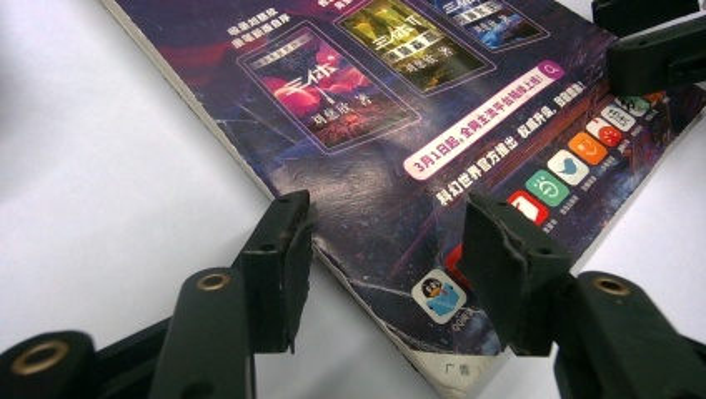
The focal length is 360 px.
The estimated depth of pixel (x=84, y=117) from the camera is 13 centimeters.
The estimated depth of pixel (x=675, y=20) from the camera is 18 centimeters.
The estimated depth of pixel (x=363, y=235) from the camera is 10 centimeters.
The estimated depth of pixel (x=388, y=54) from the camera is 15 centimeters.
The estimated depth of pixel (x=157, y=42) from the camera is 13 centimeters.
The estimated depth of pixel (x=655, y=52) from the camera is 14 centimeters.
